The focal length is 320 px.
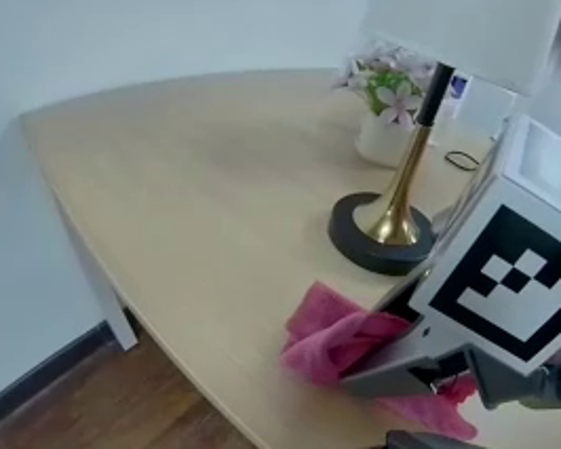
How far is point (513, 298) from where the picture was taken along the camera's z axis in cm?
9.3

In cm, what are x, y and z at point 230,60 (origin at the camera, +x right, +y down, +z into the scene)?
(-15.1, -45.1, 88.1)

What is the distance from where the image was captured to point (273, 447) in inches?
6.86

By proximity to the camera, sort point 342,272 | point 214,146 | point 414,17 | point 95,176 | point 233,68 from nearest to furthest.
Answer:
point 414,17
point 342,272
point 95,176
point 214,146
point 233,68

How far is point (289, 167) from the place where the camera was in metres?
0.478

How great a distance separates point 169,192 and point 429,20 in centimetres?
32.4

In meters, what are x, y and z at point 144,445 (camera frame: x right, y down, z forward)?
(-0.430, 0.602, 0.796)

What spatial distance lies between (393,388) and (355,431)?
0.045 m

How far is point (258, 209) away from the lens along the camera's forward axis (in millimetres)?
384

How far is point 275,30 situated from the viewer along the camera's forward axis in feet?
3.001

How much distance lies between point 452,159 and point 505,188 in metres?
0.623

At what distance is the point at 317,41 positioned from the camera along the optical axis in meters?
1.038

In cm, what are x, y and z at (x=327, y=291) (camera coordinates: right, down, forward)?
(3.1, 4.5, 21.0)

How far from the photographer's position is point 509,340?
98 mm

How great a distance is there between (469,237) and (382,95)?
0.412 metres

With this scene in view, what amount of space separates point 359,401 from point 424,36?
0.853ft

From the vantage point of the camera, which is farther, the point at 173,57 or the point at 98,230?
the point at 173,57

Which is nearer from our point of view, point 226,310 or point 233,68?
point 226,310

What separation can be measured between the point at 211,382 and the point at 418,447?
6.58 inches

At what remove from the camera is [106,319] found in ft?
3.234

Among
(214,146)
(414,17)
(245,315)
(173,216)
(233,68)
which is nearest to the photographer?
(414,17)

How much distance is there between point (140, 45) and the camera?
70.2 centimetres

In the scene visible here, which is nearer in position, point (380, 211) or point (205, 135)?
point (380, 211)
